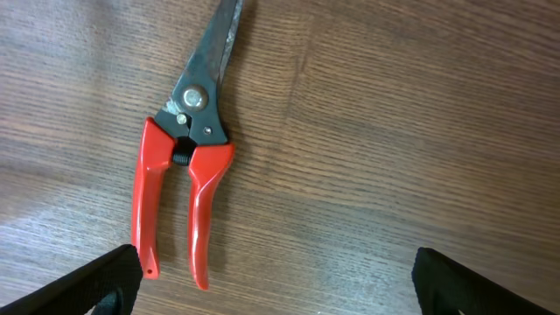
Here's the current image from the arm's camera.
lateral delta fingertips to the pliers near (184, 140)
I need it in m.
0.052 meters to the left
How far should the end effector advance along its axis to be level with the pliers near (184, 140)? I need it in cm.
7.5 centimeters
